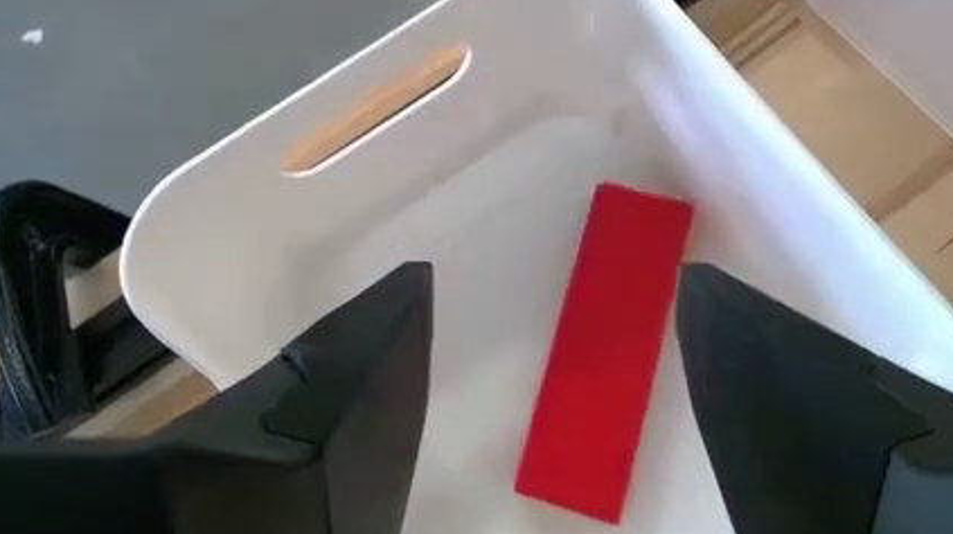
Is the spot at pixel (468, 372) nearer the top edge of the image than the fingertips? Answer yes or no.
no
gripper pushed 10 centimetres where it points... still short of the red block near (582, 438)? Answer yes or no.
no
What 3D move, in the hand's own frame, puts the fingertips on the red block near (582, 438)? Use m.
0.012 metres to the right, 0.081 metres down, 0.067 metres forward
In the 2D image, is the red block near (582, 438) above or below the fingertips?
below
